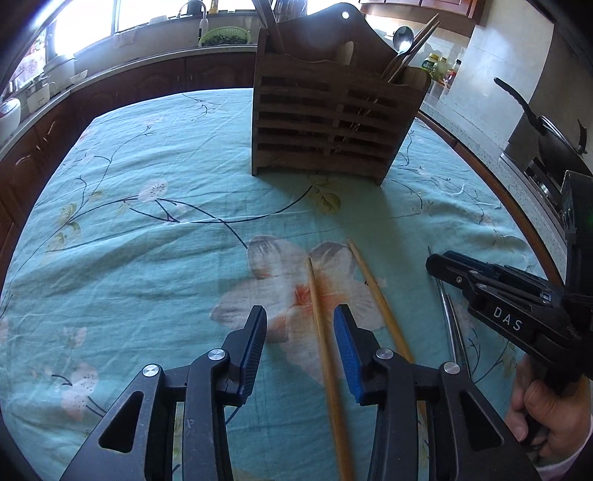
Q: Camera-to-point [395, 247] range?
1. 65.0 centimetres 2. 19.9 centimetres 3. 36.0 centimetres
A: 2
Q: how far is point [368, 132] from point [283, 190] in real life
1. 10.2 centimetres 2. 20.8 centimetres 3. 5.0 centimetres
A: 1
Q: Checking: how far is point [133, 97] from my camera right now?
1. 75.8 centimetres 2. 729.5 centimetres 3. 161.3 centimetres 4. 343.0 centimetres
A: 1
